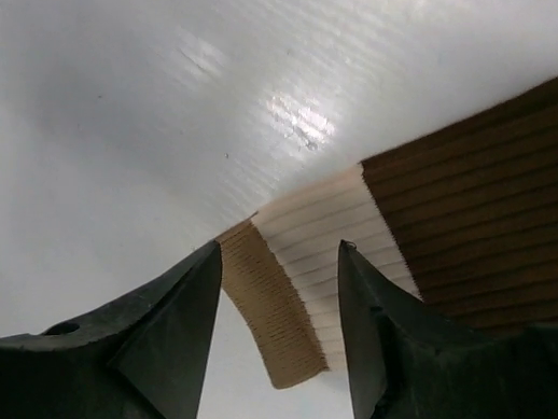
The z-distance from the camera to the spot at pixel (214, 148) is 0.170 m.
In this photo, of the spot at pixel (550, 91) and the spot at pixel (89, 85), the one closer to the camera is the spot at pixel (550, 91).
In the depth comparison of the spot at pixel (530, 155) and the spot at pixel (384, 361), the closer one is the spot at pixel (384, 361).
